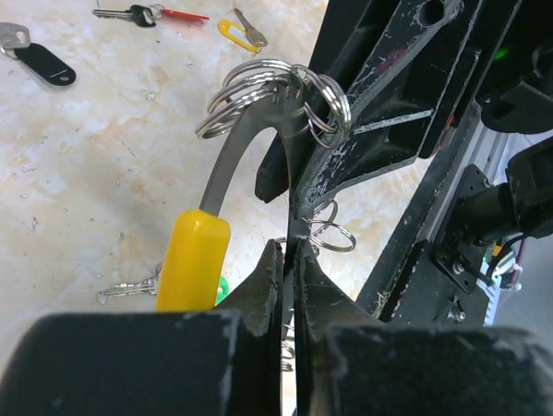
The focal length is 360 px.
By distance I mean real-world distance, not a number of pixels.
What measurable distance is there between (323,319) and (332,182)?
2.82 inches

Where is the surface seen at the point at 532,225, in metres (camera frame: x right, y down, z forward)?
(0.266, 0.018, 0.363)

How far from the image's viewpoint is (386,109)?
141 millimetres

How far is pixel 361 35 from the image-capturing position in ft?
0.407

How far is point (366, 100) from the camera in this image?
11.7cm

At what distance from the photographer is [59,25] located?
0.296m

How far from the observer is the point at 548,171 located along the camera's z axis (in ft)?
1.145

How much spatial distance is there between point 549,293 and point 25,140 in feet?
2.138

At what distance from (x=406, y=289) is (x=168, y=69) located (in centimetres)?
32.2

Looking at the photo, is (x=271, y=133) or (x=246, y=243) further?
(x=271, y=133)

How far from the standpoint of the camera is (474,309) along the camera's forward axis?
16.17 inches

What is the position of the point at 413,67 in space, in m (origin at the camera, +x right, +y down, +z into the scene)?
(0.056, -0.057, 0.144)

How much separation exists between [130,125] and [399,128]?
0.735 feet

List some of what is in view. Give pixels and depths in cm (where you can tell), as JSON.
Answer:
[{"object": "yellow-tagged key", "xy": [235, 32], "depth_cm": 38.8}, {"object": "yellow sleeve", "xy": [193, 260]}]

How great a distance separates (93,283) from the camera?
0.807 feet

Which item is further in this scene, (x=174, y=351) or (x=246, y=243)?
(x=246, y=243)

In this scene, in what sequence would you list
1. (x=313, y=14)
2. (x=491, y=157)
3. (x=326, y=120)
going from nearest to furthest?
(x=326, y=120) → (x=313, y=14) → (x=491, y=157)

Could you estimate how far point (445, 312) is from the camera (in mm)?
389
